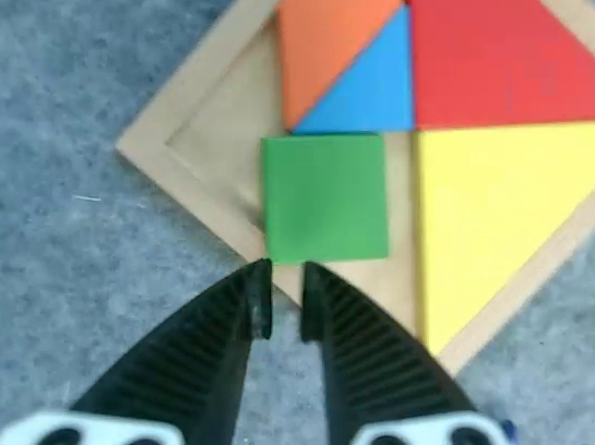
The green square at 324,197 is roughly 1.4 inches across.
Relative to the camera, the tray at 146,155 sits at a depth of 5.6 inches.
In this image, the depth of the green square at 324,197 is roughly 5.6 inches.
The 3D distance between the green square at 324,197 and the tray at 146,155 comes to 2.1 inches.
